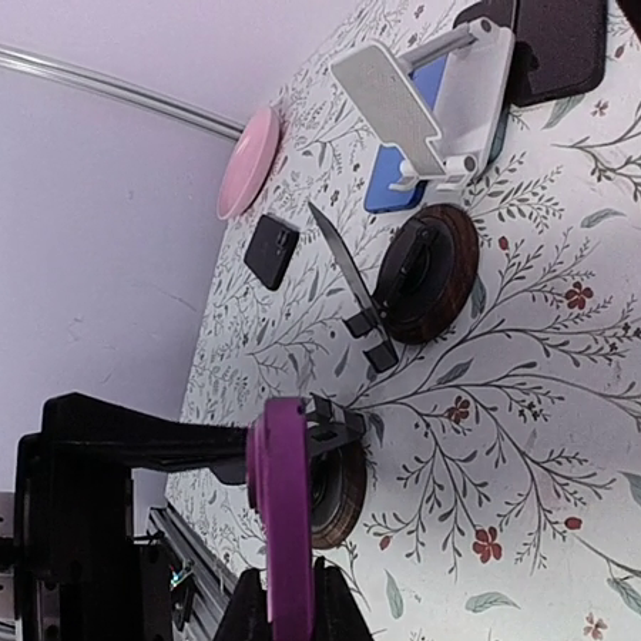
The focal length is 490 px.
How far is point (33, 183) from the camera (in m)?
0.752
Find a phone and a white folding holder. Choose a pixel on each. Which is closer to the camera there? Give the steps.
Phone: at (274, 241), depth ≈ 56.1 cm
White folding holder: at (466, 113), depth ≈ 27.0 cm
Compare the depths: 27.0 < 56.1
Closer: white folding holder
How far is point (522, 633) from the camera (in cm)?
16.7
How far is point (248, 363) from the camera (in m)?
0.549
